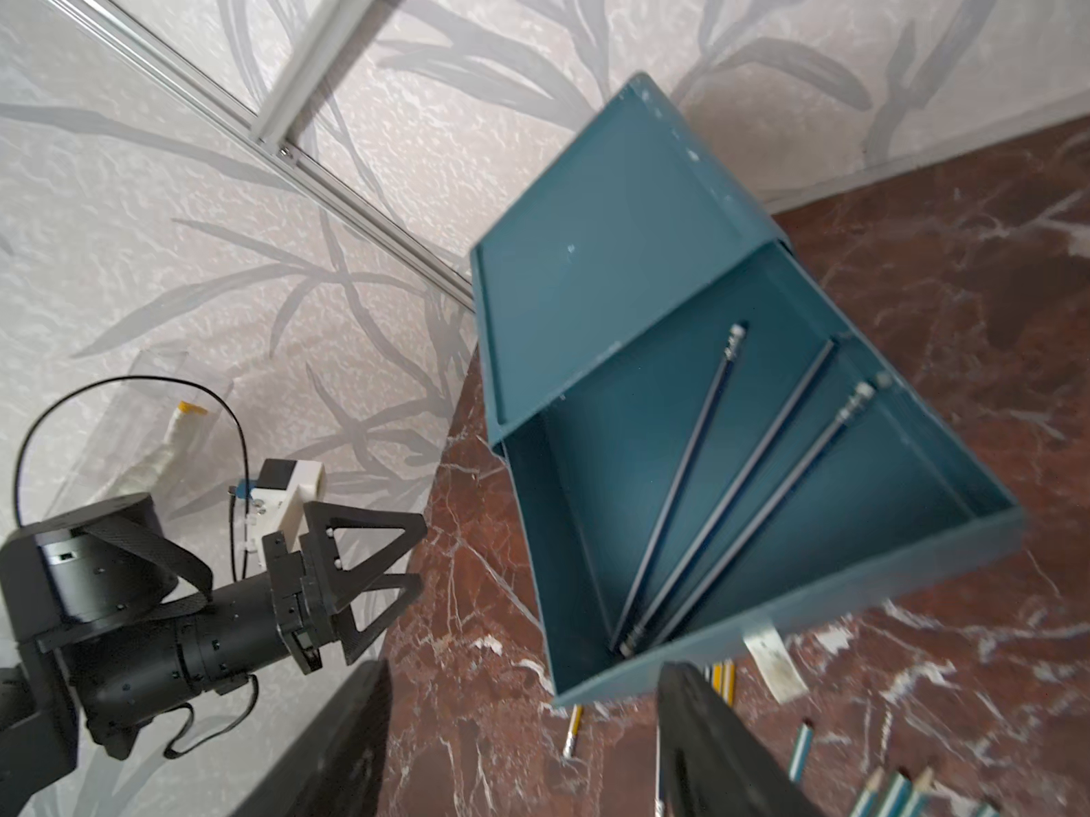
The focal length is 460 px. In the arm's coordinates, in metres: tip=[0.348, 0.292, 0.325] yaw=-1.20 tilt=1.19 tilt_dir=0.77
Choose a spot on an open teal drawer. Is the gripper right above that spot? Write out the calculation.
Open teal drawer: at (841, 592)
Going straight down, the gripper lands at: (884, 717)
Gap right in the image ≈ 0.036 m, after correcting for the viewing angle (in raw pixels, the point is left of the landing spot)
Gap up in the image ≈ 0.032 m
Image right, in the arm's axes = (cos(yaw), sin(yaw)) = (cos(-1.20), sin(-1.20)) = (0.362, -0.932)
Image up, in the arm's axes = (-sin(yaw), cos(yaw)) = (0.932, 0.362)
Move = gap right × image right + gap up × image up = 0.036 × (0.362, -0.932) + 0.032 × (0.932, 0.362) = (0.043, -0.022) m
New position = tip + move = (0.348, 0.292) + (0.043, -0.022) = (0.391, 0.270) m
Distance to move = √(0.043² + (-0.022)²) = 0.048 m
Lined up (within 0.02 m)? 0.048 ≥ 0.02, so no
